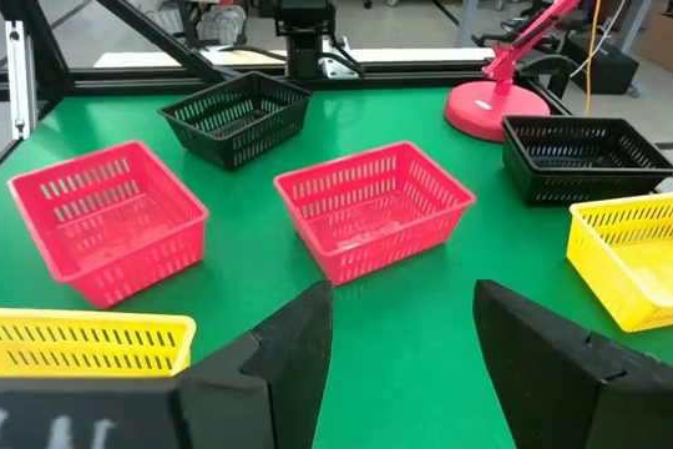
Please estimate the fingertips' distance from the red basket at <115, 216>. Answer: Close to 38.3cm.
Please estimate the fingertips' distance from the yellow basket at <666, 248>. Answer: Close to 40.0cm.
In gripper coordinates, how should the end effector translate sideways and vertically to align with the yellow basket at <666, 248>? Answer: It's 28.5cm to the right and 10.2cm down.
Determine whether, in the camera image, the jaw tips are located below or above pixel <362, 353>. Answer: In the camera image, the jaw tips are above pixel <362, 353>.
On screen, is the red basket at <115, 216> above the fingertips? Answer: Yes.
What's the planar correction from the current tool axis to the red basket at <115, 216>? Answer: Shift 25.5cm to the left and 7.3cm down.
